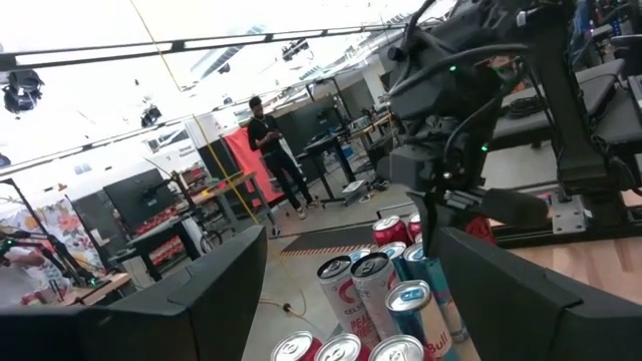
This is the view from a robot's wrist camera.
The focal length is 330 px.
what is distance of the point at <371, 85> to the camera 563.1 cm
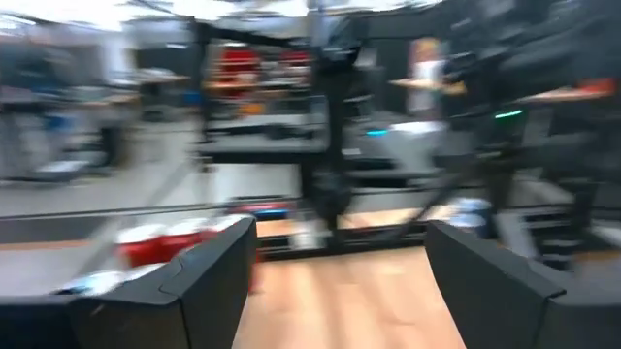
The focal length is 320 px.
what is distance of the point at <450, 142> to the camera 41.9 cm
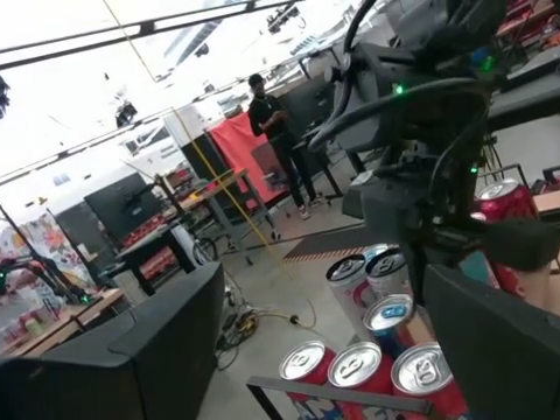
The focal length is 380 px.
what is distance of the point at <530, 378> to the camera 6.4 cm
